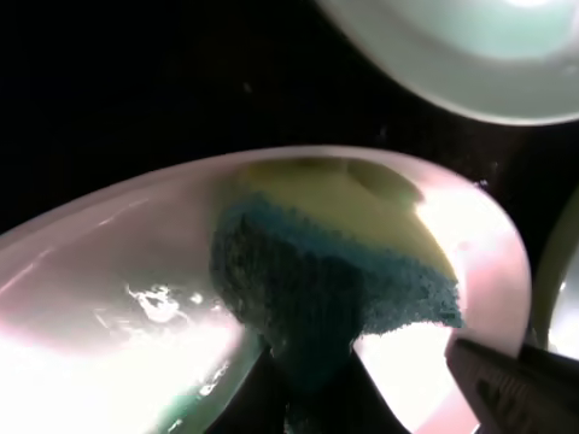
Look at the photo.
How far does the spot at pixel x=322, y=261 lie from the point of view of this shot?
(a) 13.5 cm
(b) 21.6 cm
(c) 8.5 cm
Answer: c
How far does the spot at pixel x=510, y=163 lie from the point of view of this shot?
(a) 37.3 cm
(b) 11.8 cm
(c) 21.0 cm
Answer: b
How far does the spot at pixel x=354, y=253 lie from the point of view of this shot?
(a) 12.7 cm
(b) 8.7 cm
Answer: b
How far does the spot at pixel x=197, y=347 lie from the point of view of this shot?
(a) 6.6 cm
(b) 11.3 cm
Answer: b
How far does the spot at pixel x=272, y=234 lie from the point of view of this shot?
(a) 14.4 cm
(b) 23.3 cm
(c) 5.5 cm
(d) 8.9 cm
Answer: d
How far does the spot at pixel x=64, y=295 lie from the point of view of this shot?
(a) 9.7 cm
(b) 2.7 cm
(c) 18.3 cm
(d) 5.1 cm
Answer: a
